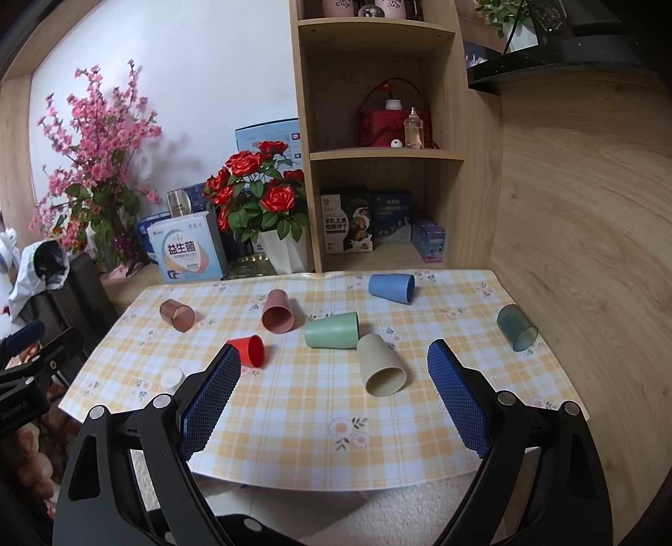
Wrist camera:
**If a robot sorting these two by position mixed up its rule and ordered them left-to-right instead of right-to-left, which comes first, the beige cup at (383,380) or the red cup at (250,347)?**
the red cup

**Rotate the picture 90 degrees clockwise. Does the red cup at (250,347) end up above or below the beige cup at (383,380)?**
above

